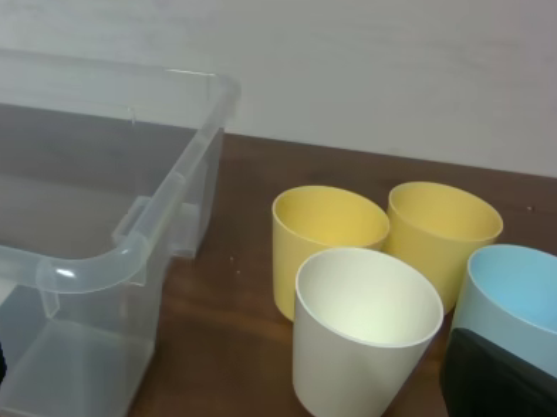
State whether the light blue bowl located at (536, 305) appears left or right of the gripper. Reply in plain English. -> With respect to the fingers, the light blue bowl located at (536, 305) is located on the right.
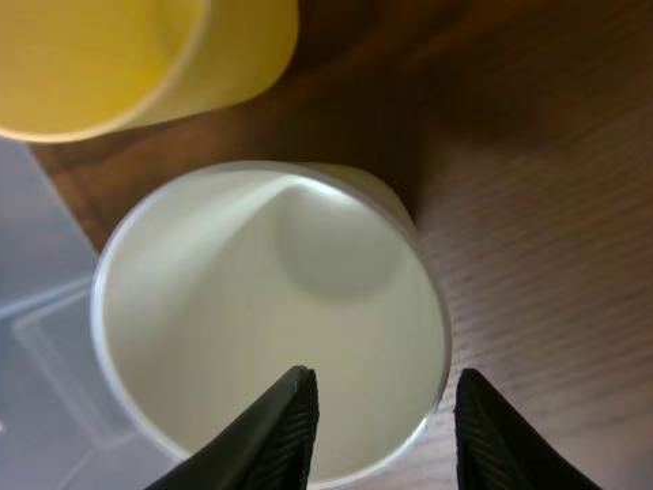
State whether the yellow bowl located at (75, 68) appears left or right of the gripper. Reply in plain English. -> With respect to the fingers, the yellow bowl located at (75, 68) is located on the left.
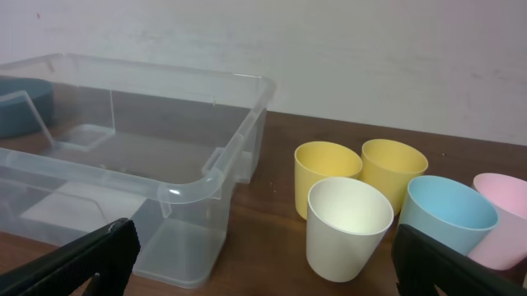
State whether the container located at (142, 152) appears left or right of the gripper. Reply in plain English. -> With respect to the fingers, the container located at (142, 152) is located on the left.
